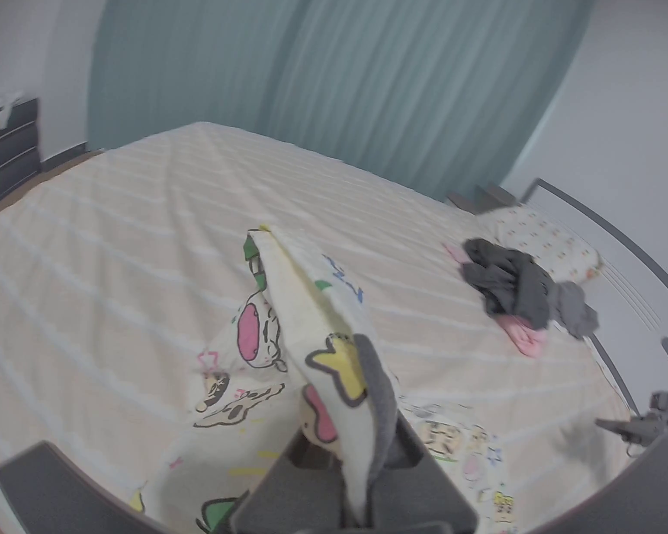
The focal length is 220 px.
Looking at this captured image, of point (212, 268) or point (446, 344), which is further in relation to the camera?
point (446, 344)

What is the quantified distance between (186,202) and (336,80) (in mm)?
1166

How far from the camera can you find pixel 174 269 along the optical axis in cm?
28.7

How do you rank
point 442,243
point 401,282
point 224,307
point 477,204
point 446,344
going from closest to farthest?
point 224,307 → point 446,344 → point 401,282 → point 442,243 → point 477,204

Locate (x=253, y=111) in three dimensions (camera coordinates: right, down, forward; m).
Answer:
(-0.498, -0.924, 1.143)

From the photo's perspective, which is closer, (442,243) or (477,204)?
(442,243)

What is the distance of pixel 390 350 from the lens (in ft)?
1.015

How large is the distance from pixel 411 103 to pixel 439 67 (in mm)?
296

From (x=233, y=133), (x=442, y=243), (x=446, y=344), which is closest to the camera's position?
(x=446, y=344)

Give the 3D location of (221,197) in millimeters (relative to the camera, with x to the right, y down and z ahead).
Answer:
(-255, -155, 470)

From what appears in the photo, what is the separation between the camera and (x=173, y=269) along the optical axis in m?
0.286

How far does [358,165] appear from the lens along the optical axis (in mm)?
1372

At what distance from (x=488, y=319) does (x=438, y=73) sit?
1403 mm

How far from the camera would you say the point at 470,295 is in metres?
0.506

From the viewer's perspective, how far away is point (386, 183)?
105.5 centimetres

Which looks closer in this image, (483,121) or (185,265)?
(185,265)

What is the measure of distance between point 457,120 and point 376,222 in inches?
45.62

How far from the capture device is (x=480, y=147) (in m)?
1.280

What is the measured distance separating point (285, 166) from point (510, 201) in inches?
57.41

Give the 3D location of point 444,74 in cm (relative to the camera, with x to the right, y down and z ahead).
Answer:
(63.7, -116.2, 97.3)

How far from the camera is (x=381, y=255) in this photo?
50.5 cm

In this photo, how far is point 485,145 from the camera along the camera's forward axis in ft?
4.153

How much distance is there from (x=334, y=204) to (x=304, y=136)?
2.919ft
